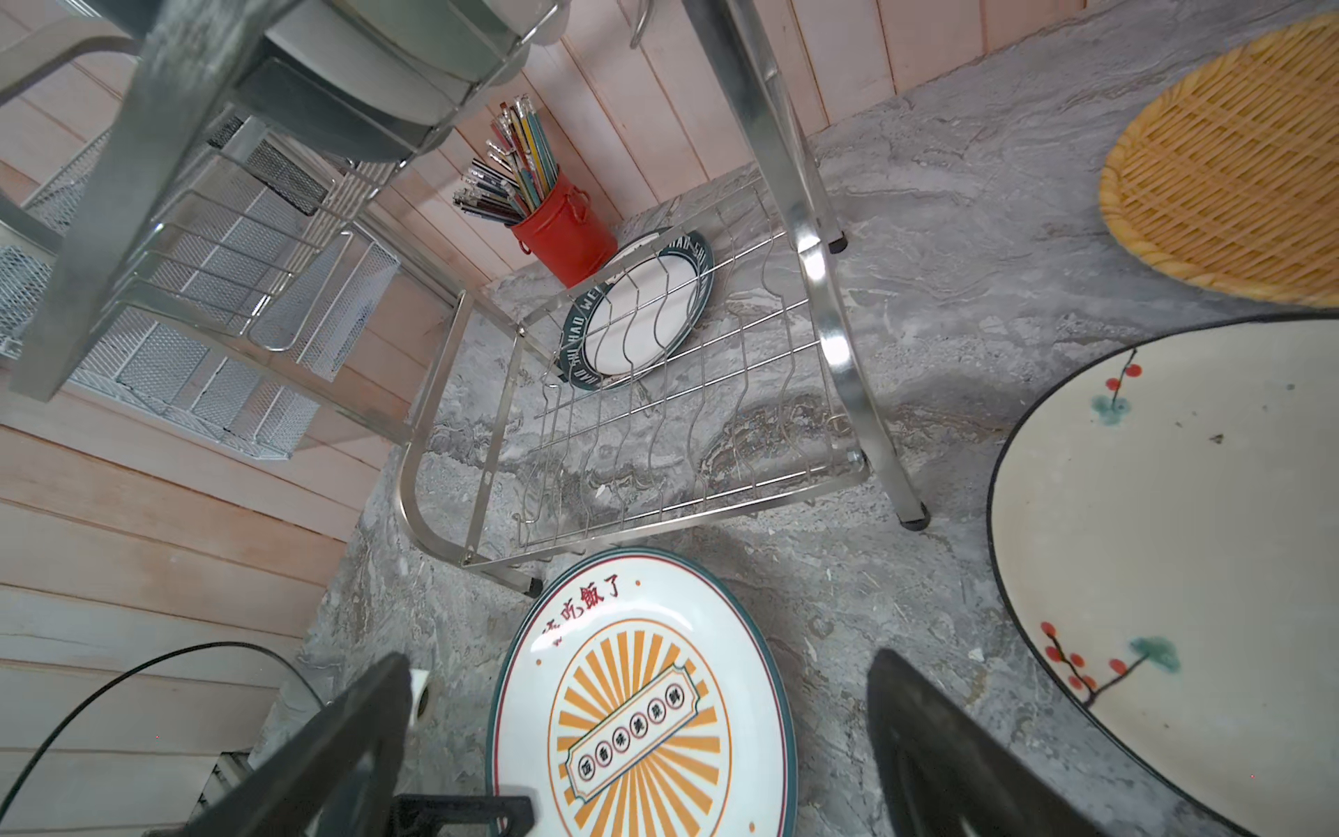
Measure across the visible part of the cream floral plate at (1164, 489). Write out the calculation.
Real size: about 17.9 cm
Opposite edges: (1163, 337), (1163, 778)
Size in pixels = 778 - 337 = 441 px
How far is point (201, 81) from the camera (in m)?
0.101
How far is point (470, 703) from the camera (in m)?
0.407
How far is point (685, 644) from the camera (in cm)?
29.0
